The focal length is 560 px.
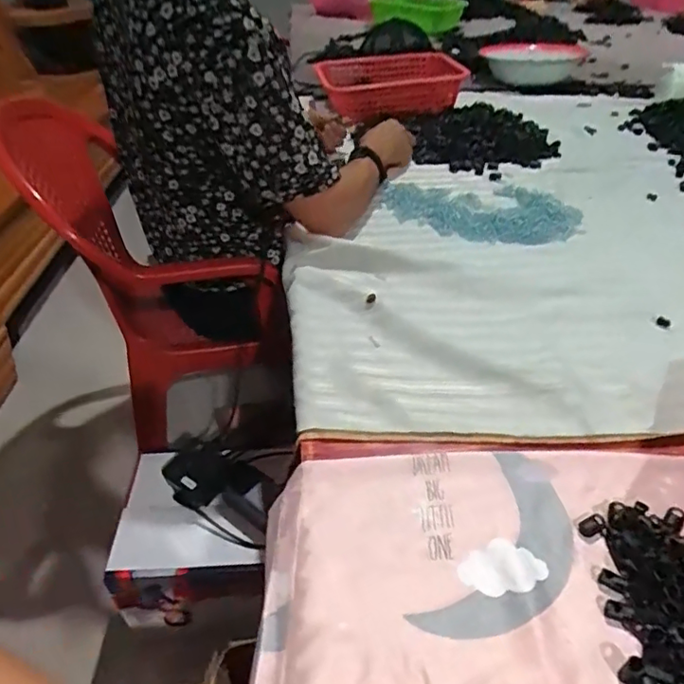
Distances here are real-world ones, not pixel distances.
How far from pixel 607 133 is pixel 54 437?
129.7 centimetres

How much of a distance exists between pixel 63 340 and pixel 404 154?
1.018m

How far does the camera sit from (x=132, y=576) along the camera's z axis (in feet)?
2.505

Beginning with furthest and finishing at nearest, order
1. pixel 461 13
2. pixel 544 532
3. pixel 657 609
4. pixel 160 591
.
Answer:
pixel 461 13 → pixel 160 591 → pixel 544 532 → pixel 657 609

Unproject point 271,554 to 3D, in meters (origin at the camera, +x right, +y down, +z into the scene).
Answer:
(-0.058, 0.175, 0.461)

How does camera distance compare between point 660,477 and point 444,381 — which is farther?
point 444,381

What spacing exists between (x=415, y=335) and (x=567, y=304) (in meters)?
0.203

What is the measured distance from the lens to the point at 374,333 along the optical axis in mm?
633

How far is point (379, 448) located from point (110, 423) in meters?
0.871

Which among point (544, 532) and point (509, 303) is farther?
point (509, 303)

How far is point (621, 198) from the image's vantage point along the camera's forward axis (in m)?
0.888

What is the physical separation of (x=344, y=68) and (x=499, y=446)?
93.7cm

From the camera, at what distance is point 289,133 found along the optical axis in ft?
2.221

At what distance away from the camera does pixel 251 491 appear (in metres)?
0.816

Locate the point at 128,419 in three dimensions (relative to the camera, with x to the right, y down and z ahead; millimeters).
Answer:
(-464, 168, 1217)

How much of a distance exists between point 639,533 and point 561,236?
47.5cm

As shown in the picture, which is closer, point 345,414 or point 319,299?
point 345,414

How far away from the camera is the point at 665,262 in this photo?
0.761m

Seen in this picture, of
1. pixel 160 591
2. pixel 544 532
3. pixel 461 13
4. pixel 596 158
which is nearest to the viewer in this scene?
pixel 544 532

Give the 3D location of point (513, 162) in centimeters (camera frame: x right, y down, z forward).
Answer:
(29.6, -30.9, 96.6)

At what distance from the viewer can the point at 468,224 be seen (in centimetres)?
80.8

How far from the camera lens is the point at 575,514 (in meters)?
0.462

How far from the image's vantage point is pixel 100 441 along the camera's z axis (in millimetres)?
1213
